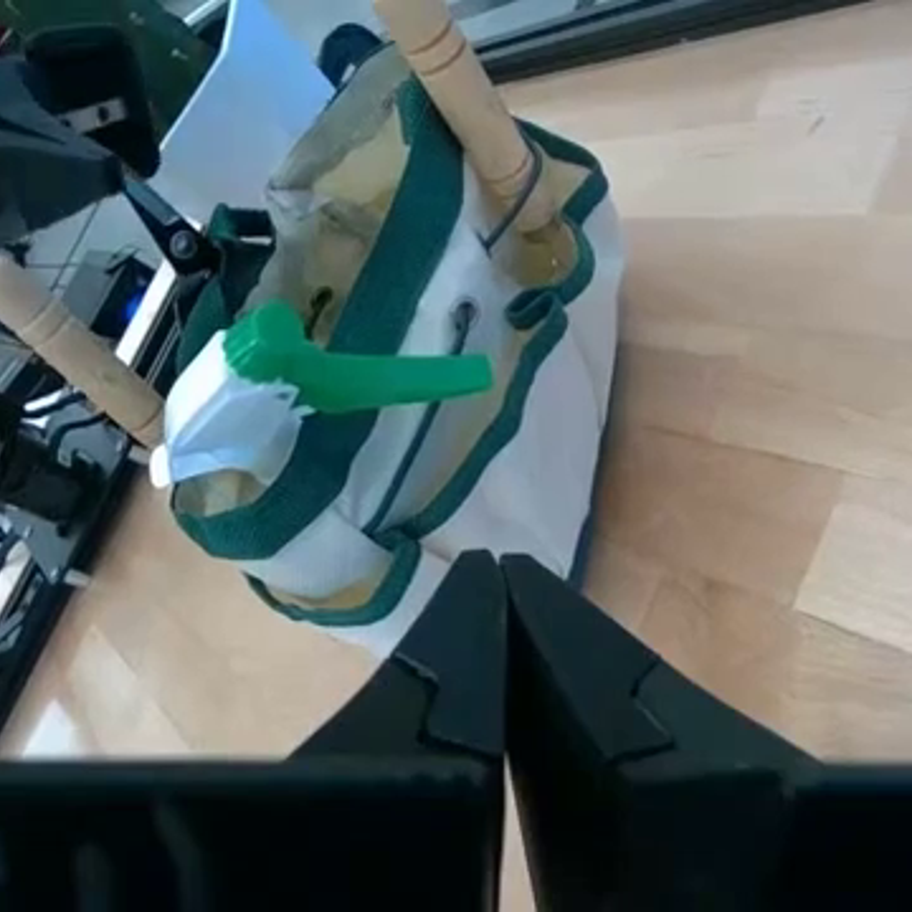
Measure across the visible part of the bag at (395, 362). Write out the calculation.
Real span ≈ 16.1 cm
Edge pixels: (350, 640), (436, 115)
Apparent span = sqrt((436 - 350)^2 + (640 - 115)^2) = 532 px
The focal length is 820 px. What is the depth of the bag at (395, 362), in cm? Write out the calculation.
Depth = focal length * real span / apparent span = 820 * 16.1 / 532 = 24.8 cm
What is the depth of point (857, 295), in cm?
27.7
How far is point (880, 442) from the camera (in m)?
0.252
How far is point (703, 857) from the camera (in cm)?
4.7
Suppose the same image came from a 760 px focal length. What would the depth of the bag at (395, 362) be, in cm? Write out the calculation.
Depth = focal length * real span / apparent span = 760 * 16.1 / 532 = 23.0 cm
